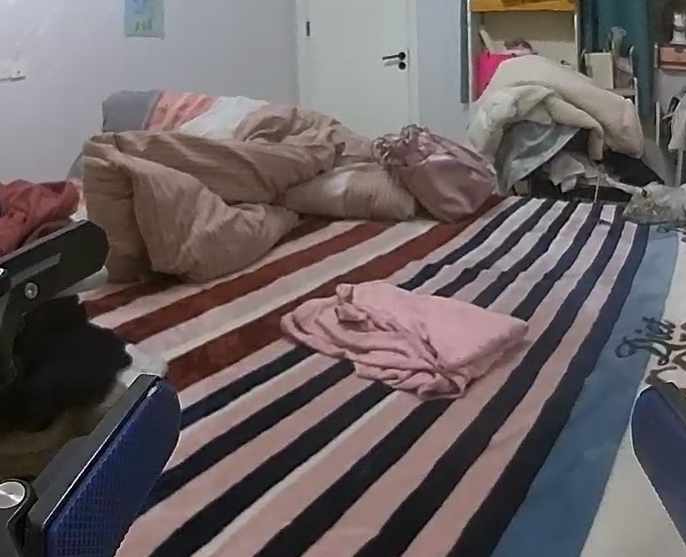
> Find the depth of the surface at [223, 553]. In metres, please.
I'd say 0.393 m.
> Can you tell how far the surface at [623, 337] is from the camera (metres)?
About 0.680 m.
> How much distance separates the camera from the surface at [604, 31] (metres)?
I'd estimate 2.422 m.
